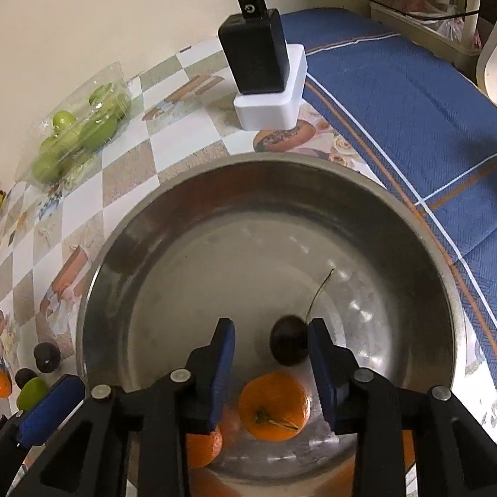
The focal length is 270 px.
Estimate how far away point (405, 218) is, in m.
0.127
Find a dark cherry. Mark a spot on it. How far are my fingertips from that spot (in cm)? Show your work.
Where the fingertips would meet: pixel (271, 331), depth: about 12.9 cm
Dark cherry: pixel (288, 341), depth: about 14.7 cm
Ahead = object depth - fingertip depth = 14.7 - 12.9 = 1.8 cm
Right of the fingertips: about 1.0 cm
Down from the fingertips: about 1.1 cm
Total distance = sqrt(ahead^2 + right^2 + down^2) = sqrt(1.8^2 + 1.0^2 + 1.1^2) = 2.3 cm
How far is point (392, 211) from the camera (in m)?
0.131
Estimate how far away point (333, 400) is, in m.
0.072
